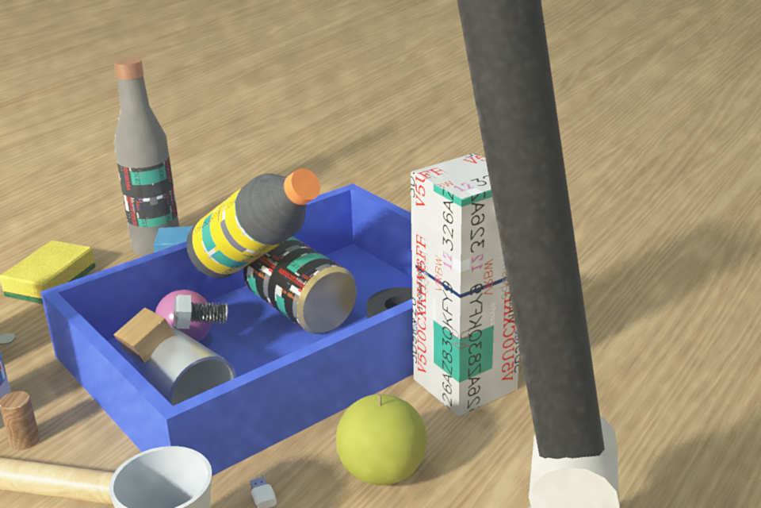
As far as I can tell, the block seen at [143, 334] is 33.4 inches from the camera.
Of the surface at [289, 320] and the surface at [315, 162], the one in front from the camera's view is the surface at [289, 320].
Relative to the camera, the surface at [281, 161] sits at a depth of 54.7 inches.
The distance between the lens and the cylinder seen at [20, 420] is 32.3 inches.
